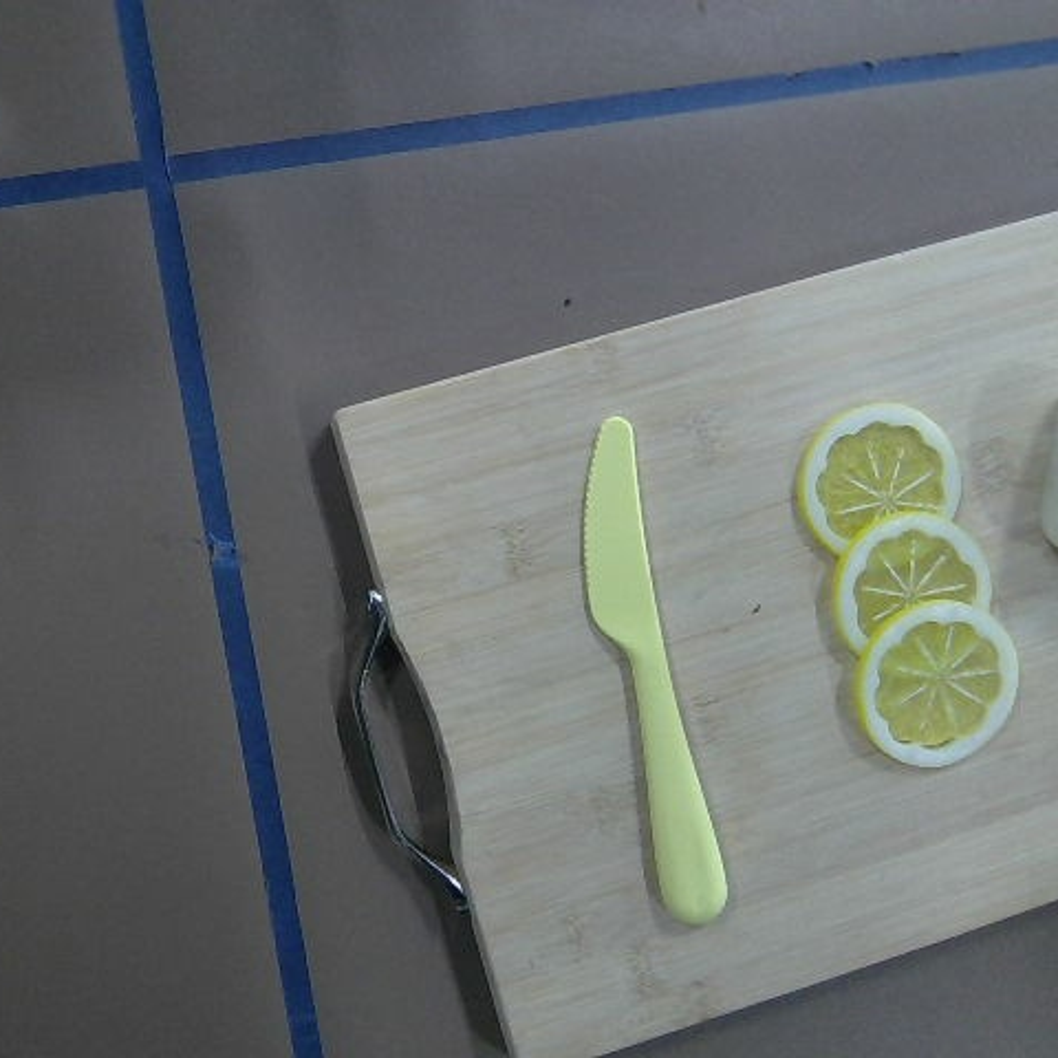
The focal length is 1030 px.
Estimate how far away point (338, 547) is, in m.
0.362
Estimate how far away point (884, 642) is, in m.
0.357
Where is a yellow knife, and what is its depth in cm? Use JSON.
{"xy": [618, 560], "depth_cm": 35.5}
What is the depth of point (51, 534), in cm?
35.3
